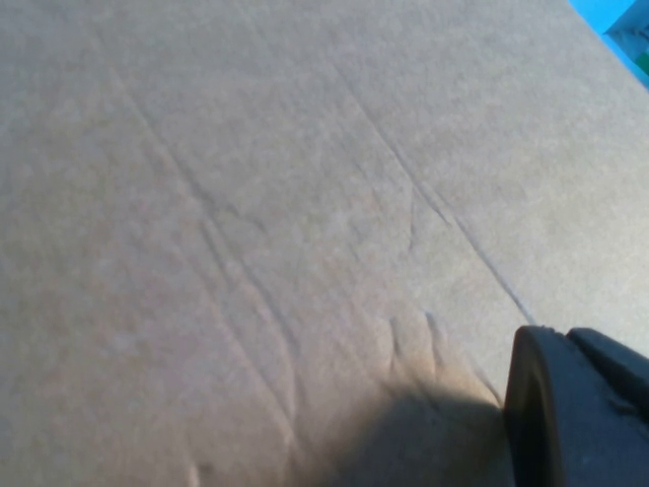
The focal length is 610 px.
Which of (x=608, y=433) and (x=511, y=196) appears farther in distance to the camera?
(x=511, y=196)

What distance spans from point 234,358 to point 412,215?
0.182 ft

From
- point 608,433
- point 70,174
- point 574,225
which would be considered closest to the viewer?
point 608,433

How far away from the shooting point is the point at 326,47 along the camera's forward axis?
16.0cm

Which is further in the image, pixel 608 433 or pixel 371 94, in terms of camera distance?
pixel 371 94

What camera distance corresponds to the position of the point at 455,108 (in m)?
0.165

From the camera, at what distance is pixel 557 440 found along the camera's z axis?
0.236ft

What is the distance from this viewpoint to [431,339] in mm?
124

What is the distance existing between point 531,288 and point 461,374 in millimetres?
32

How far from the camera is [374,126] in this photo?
0.492 feet

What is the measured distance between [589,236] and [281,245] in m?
0.082

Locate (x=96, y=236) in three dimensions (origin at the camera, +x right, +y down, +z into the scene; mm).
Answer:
(-39, -3, 109)

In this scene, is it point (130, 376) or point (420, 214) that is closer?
point (130, 376)

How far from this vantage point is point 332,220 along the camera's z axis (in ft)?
0.429

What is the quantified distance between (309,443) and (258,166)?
0.192ft

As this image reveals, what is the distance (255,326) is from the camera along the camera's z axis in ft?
0.367

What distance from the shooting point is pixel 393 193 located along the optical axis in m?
0.141

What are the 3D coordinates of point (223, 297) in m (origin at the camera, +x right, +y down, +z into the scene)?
(-0.017, 0.009, 0.113)

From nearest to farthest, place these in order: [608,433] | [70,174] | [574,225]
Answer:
[608,433], [70,174], [574,225]

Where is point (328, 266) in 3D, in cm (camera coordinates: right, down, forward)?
(0.2, 0.3, 12.4)

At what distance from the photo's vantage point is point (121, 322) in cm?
10.3

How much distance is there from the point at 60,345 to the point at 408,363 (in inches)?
2.44

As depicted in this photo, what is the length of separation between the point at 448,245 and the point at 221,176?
5.3cm
